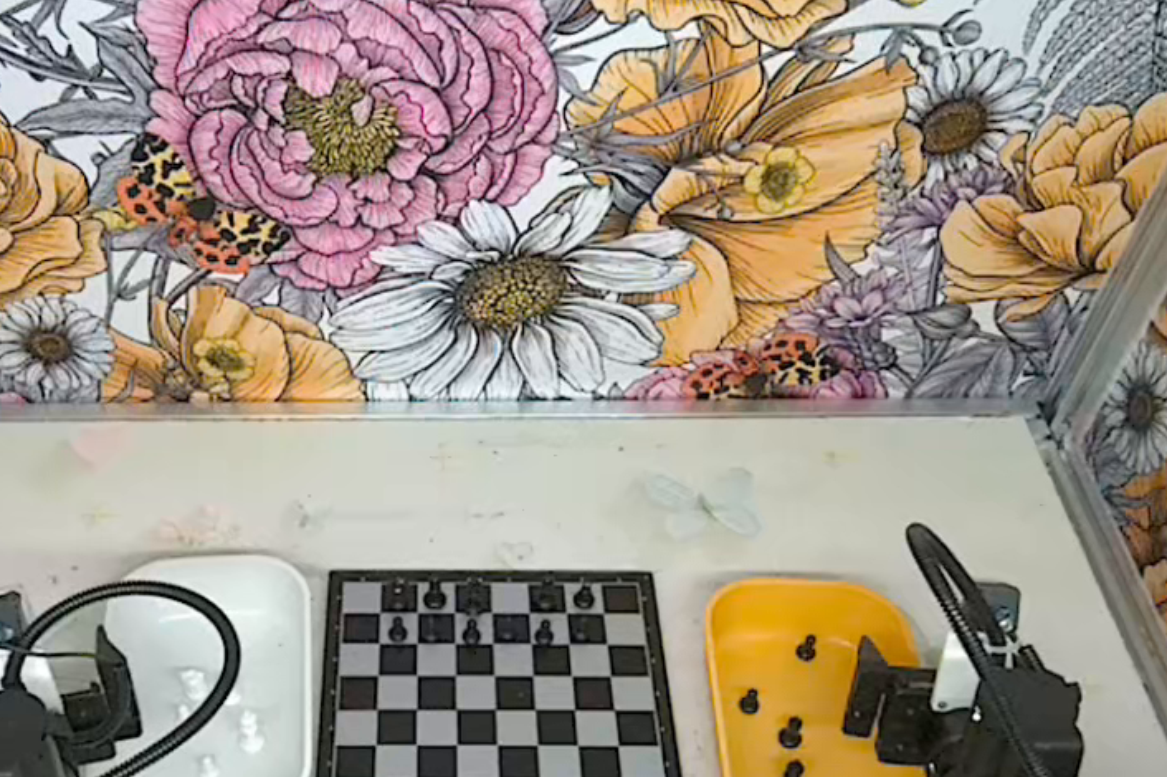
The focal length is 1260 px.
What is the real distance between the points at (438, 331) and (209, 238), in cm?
23.6
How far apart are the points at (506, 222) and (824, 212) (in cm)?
28.4
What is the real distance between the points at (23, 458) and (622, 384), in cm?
60.0
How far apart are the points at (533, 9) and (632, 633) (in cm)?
51.0
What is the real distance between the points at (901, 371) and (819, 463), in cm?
13.5
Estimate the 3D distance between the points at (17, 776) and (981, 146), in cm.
91.8
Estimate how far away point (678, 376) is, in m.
1.273
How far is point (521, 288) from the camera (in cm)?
118.1
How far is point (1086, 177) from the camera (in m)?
1.097
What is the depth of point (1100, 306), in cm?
119.6
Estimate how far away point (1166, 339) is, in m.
1.143
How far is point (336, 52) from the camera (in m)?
1.004
